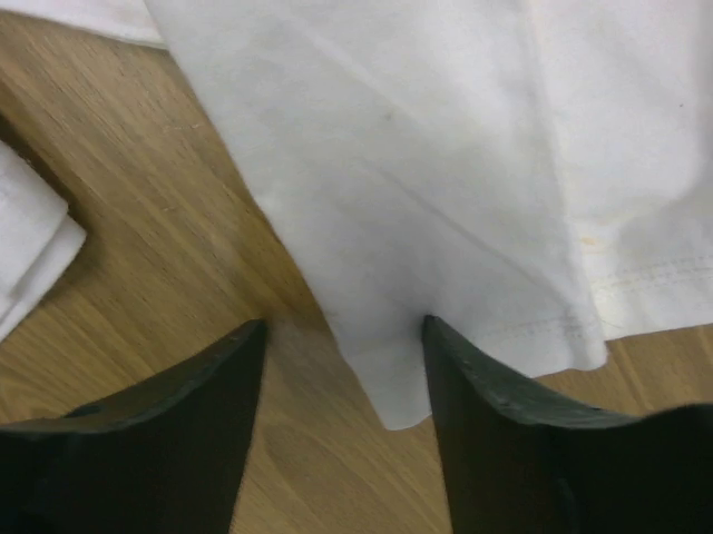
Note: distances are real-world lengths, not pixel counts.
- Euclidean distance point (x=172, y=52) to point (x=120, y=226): 5.6cm
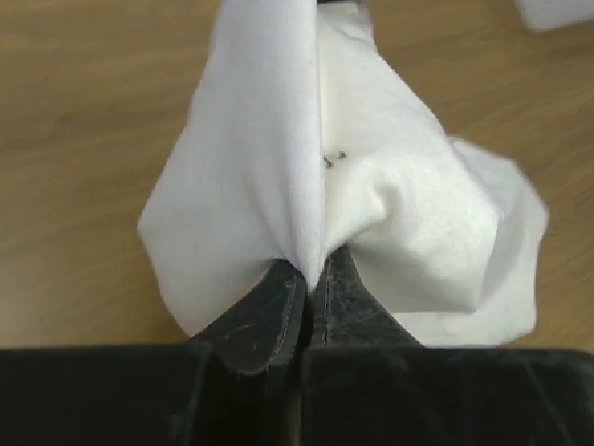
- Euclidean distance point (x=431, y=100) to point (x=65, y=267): 34.0cm
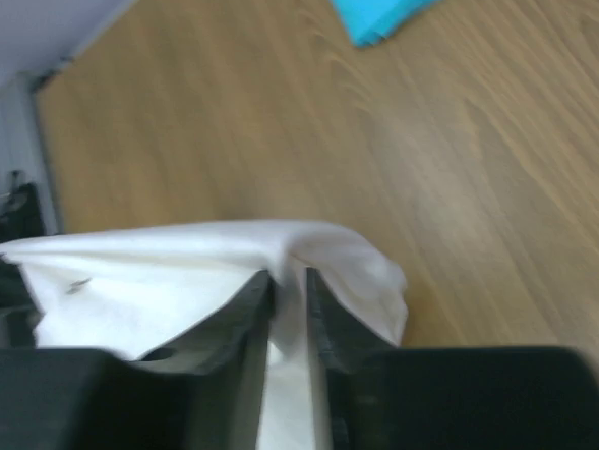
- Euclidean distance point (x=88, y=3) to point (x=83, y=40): 6.2cm
